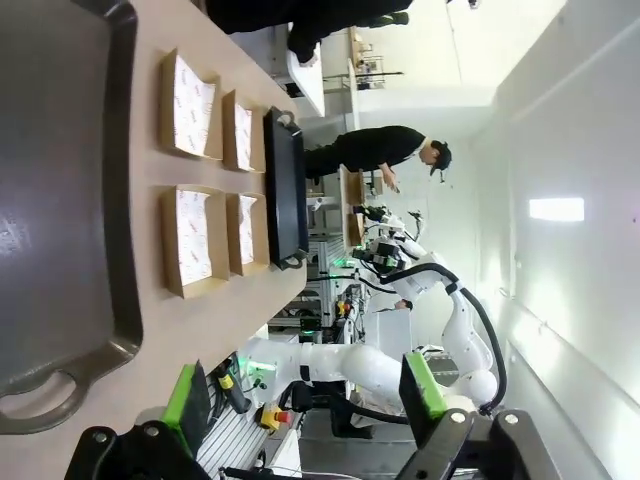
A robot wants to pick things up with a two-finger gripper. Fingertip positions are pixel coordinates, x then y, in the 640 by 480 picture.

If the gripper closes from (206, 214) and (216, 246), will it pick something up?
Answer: No

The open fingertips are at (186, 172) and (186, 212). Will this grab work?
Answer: Yes

